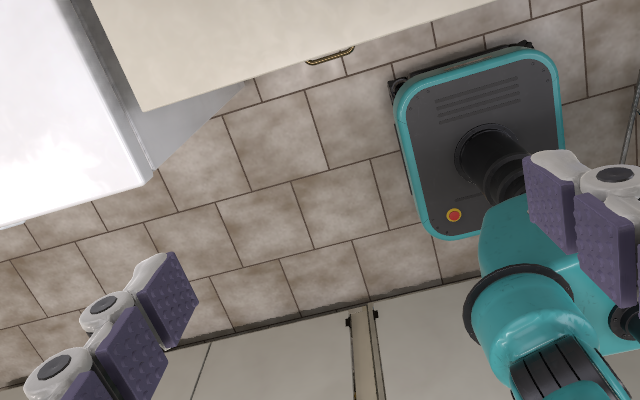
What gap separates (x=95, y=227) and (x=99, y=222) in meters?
0.03

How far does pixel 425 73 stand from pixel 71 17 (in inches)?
39.24

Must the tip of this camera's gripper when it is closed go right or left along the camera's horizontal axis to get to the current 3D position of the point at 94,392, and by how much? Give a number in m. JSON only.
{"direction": "left", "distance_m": 0.061}

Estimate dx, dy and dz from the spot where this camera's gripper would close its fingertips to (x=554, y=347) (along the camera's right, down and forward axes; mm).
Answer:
(284, 173, 408)

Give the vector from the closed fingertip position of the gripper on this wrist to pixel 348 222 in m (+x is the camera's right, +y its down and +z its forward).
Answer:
(0.102, 0.076, 1.589)

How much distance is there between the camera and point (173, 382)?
66.44 inches

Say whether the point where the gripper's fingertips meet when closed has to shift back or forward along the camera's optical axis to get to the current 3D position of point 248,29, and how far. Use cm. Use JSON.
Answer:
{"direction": "forward", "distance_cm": 47.0}

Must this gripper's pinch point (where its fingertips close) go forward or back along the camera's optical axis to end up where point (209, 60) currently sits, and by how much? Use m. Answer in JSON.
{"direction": "forward", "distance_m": 0.487}

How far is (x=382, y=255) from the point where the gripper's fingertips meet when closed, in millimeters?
1676

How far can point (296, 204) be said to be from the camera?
171.2 centimetres

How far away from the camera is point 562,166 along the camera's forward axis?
0.399 feet

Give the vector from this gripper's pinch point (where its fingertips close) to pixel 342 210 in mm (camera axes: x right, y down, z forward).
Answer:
(78, 29, 1569)

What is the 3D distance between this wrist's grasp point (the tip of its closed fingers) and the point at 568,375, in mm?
500

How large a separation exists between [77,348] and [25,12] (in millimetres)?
657

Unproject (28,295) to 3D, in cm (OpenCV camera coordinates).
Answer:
(-125.4, 41.1, 191.5)

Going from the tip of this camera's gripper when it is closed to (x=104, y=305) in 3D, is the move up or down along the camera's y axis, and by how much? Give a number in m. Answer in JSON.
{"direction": "down", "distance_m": 0.019}

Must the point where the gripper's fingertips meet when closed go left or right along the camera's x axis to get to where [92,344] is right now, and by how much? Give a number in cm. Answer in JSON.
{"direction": "left", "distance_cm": 6.7}

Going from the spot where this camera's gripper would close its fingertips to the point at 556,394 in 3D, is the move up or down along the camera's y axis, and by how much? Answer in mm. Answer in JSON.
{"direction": "down", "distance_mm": 203}

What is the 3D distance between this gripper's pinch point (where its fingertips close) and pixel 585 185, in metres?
0.07

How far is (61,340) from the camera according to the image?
2011 millimetres
